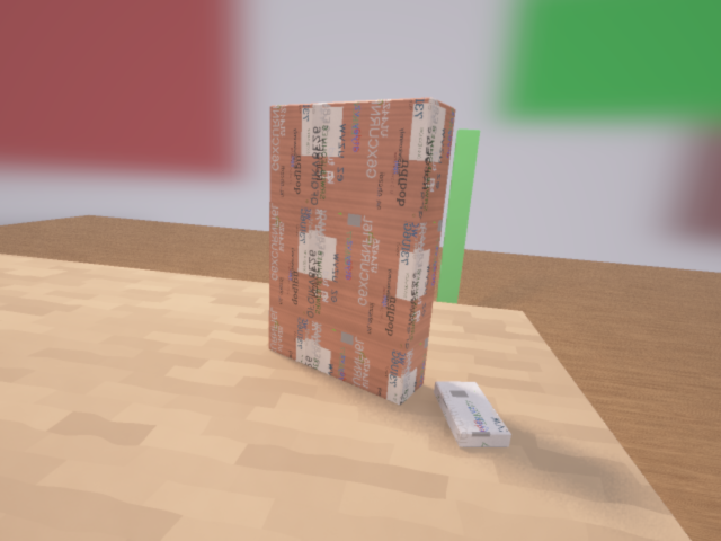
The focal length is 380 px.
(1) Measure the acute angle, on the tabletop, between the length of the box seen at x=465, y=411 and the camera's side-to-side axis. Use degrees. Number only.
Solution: 86
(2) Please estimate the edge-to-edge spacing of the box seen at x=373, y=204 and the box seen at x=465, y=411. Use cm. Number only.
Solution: 1
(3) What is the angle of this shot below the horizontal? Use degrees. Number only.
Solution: 14
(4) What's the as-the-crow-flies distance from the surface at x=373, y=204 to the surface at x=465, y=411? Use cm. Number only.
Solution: 13
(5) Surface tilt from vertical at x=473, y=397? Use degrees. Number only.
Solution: 90
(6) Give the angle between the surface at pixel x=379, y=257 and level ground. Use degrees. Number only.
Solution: 90
